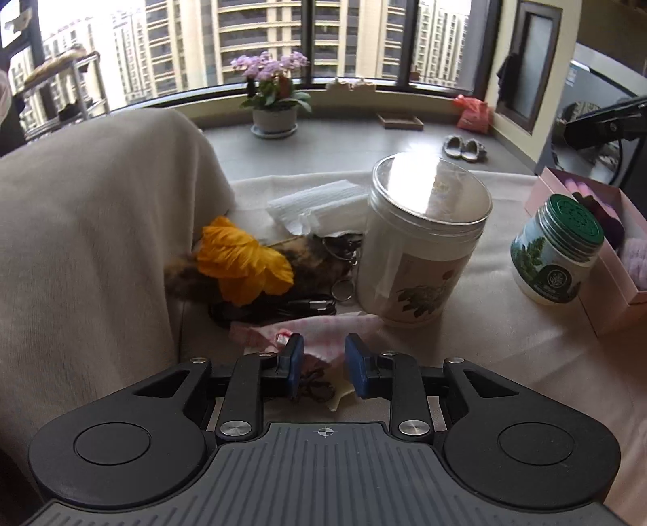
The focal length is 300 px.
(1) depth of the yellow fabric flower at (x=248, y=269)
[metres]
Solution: approximately 0.172m
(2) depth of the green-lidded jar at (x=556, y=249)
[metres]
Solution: approximately 0.188m
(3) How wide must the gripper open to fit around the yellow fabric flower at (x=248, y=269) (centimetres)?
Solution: approximately 4.0cm
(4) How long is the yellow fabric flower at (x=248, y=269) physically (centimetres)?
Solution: approximately 5.7cm
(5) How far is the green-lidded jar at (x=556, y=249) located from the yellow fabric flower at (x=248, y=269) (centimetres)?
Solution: approximately 22.8cm
